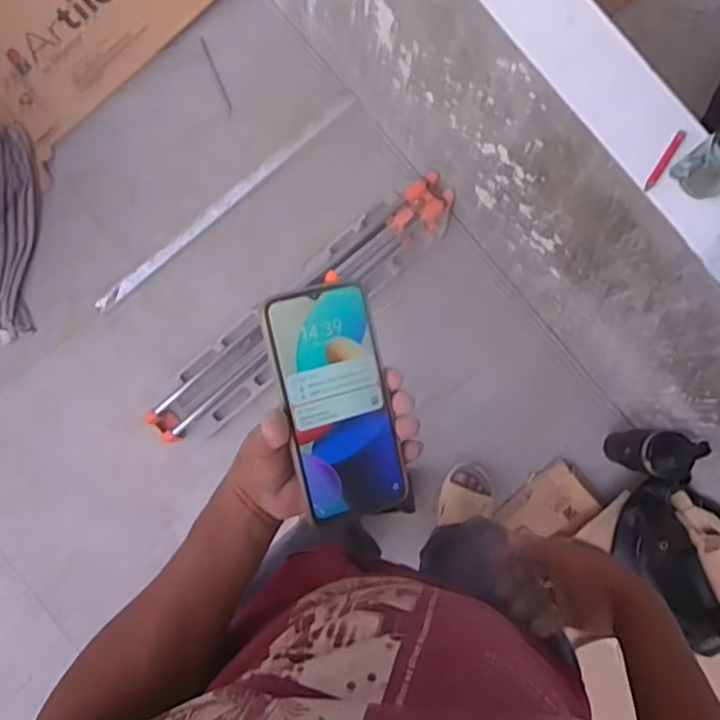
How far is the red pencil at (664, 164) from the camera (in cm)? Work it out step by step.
Edge pixels: (683, 130), (645, 192)
True size parallel to the image plane ≈ 9.4 cm
Apparent size = √((683 − 645)² + (192 − 130)²) = 73 px
Focal length ≈ 640 px
Distance from the camera = focal length × true size ÷ apparent size = 640 × 9.4 ÷ 73 = 82.4 cm
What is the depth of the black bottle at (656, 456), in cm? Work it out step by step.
Edge pixels: (608, 435), (694, 464)
True size parallel to the image plane ≈ 17.4 cm
Apparent size = √((694 − 608)² + (464 − 435)²) = 91 px
Distance from the camera = focal length × true size ÷ apparent size = 640 × 17.4 ÷ 91 = 122.4 cm
